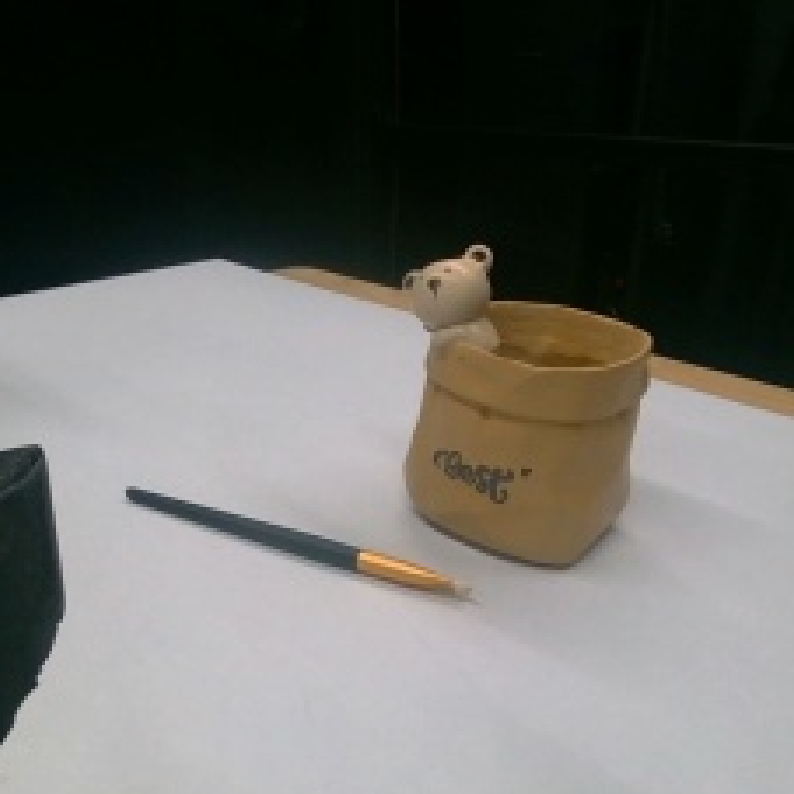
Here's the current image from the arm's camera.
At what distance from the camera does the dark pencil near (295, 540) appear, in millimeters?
Roughly 279 mm
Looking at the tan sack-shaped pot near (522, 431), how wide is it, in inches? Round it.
Roughly 3 in
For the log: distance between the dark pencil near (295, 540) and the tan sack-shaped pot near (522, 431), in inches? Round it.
Roughly 4 in
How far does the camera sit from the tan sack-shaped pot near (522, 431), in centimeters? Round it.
Roughly 25 cm
